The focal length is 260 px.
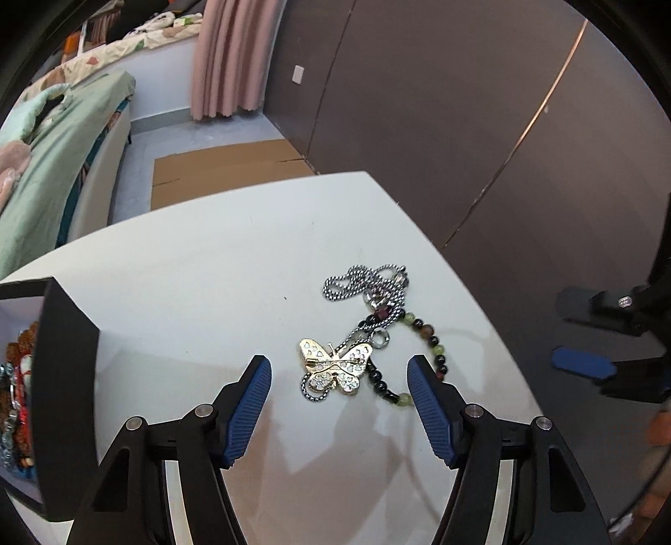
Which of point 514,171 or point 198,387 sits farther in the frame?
point 514,171

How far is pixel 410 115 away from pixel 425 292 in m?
0.585

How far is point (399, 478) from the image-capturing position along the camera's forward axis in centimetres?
11.5

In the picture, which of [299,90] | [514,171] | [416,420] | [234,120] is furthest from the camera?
[234,120]

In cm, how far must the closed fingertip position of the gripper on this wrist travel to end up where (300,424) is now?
4.1

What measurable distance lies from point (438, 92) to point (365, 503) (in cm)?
71.1

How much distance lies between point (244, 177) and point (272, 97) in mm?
712

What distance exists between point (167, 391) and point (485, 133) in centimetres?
62.6

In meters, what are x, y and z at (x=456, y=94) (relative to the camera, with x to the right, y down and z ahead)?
(0.266, -0.443, 0.408)

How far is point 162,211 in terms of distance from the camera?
17.2cm

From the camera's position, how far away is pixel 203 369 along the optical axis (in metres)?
0.124

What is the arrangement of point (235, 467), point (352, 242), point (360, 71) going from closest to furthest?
point (235, 467) < point (352, 242) < point (360, 71)

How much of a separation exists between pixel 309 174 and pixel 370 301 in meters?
0.971

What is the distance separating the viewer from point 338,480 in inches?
4.31

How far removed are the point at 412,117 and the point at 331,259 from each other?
58.1 centimetres

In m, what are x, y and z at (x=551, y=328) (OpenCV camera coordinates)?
(0.444, 0.075, 0.397)

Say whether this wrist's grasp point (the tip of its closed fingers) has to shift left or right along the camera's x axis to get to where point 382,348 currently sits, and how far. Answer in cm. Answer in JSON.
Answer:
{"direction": "right", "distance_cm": 2.8}

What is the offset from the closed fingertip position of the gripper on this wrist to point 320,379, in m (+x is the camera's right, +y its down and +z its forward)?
(-0.009, 0.014, 0.008)

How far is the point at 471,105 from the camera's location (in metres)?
0.393

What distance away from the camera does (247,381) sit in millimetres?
91

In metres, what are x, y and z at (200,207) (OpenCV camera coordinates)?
(-0.113, -0.069, 0.184)

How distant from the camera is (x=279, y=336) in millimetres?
147

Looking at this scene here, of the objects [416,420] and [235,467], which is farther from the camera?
[416,420]

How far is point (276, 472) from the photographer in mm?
105

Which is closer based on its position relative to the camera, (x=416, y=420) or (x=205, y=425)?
(x=205, y=425)

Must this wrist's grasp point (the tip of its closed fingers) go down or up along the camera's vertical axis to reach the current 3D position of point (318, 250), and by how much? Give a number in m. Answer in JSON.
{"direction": "up", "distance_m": 0.065}

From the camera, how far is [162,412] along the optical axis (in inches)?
4.06
